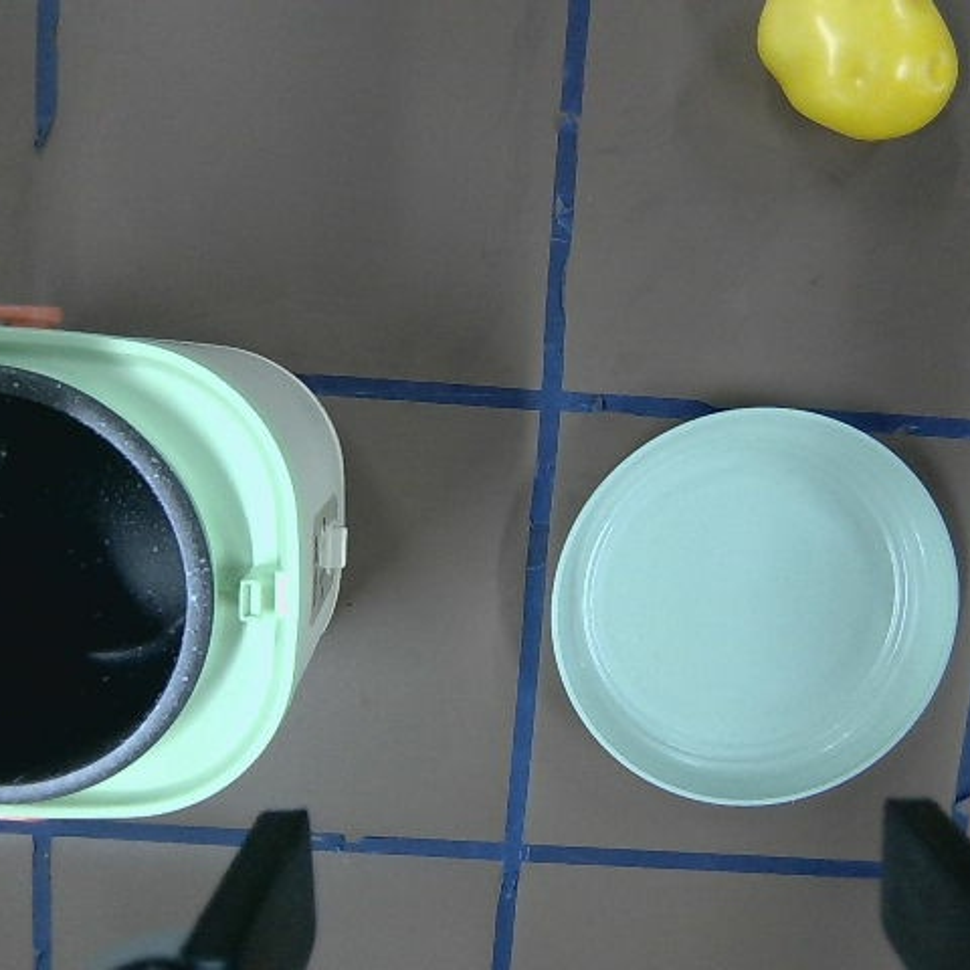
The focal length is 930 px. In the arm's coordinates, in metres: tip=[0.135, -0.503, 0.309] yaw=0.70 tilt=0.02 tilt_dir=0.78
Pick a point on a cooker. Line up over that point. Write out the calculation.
Cooker: at (75, 568)
Where the gripper would land: (534, 543)
Error right in the image ~ -0.205 m
Error up in the image ~ 0.002 m
Image right, in the arm's axes = (cos(yaw), sin(yaw)) = (cos(0.70), sin(0.70)) = (0.765, 0.644)
Image up, in the arm's axes = (-sin(yaw), cos(yaw)) = (-0.644, 0.765)
Move = error right * image right + error up * image up = -0.205 * (0.765, 0.644) + 0.002 * (-0.644, 0.765) = (-0.158, -0.130) m
Goal = tip + move = (0.135, -0.503) + (-0.158, -0.130) = (-0.023, -0.633) m
Length of the move = sqrt((-0.158)**2 + (-0.130)**2) = 0.205 m
Lined up already (within 0.02 m)? 0.205 >= 0.02, so no
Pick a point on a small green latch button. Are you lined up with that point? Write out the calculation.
Small green latch button: at (255, 597)
Where the gripper would land: (534, 543)
Error right in the image ~ -0.091 m
Error up in the image ~ 0.014 m, ignoring height (the point only appears below the landing spot because of the viewpoint)
Image right, in the arm's axes = (cos(yaw), sin(yaw)) = (cos(0.70), sin(0.70)) = (0.765, 0.644)
Image up, in the arm's axes = (-sin(yaw), cos(yaw)) = (-0.644, 0.765)
Move = error right * image right + error up * image up = -0.091 * (0.765, 0.644) + 0.014 * (-0.644, 0.765) = (-0.079, -0.048) m
Goal = tip + move = (0.135, -0.503) + (-0.079, -0.048) = (0.056, -0.551) m
Length of the move = sqrt((-0.079)**2 + (-0.048)**2) = 0.092 m
Lined up (within 0.02 m)? 0.092 >= 0.02, so no
